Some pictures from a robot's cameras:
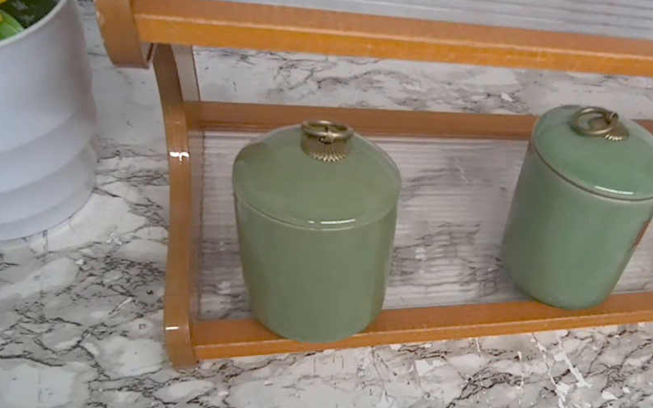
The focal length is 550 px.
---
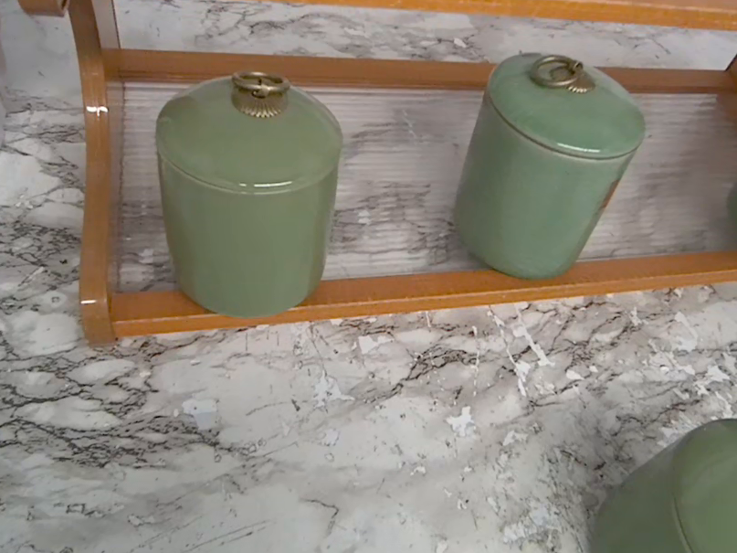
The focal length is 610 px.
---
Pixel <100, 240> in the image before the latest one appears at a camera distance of 0.36 m.
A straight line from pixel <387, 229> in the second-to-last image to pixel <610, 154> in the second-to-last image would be 0.12 m long.
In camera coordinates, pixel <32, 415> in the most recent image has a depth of 0.28 m.
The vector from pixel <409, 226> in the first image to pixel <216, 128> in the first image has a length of 0.14 m.
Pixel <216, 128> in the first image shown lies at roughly 0.41 m from the camera.
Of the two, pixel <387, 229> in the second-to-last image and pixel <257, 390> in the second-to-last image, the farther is pixel <257, 390> in the second-to-last image.
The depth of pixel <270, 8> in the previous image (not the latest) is 0.23 m.
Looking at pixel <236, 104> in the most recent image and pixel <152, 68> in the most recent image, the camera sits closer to pixel <236, 104> in the most recent image.
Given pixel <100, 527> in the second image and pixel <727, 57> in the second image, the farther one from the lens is pixel <727, 57> in the second image.
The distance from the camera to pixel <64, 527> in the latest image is 0.25 m.
